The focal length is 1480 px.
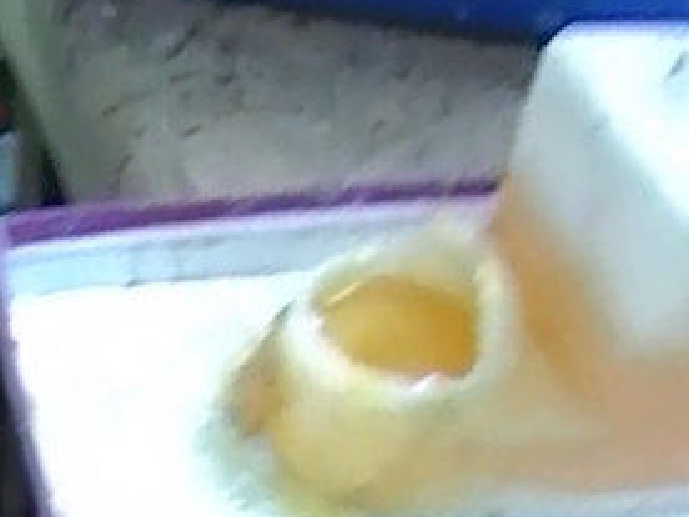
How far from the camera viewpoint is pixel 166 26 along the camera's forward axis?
0.685 metres

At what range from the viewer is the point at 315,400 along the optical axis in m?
0.445

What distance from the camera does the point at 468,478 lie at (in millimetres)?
458

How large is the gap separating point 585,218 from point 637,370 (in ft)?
0.159

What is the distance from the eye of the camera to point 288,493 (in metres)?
0.462

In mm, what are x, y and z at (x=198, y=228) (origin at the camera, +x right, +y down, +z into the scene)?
(-52, -11, 526)

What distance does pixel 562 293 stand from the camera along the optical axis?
464 mm

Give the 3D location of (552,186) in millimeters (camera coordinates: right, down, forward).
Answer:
(64, -22, 461)

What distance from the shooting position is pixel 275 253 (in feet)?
1.770

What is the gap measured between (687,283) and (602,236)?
0.031 metres

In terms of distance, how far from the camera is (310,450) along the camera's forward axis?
447mm

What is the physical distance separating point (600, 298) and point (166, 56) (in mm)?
291

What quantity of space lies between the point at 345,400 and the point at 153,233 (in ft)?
0.378

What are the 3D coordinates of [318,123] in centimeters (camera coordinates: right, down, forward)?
(-1.1, -5.7, 63.3)

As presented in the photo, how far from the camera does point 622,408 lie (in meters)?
0.450

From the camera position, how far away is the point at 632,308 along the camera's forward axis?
1.425ft
